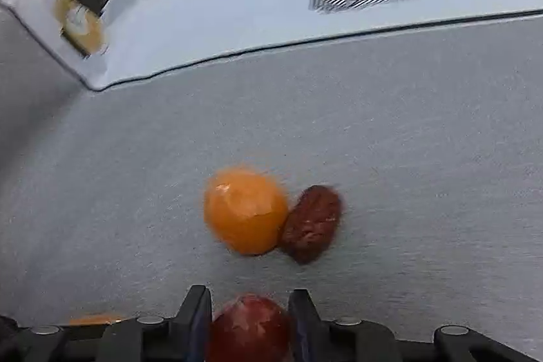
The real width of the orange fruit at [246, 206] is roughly 0.036 m.
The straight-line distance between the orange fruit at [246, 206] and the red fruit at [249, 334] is 0.072 m.
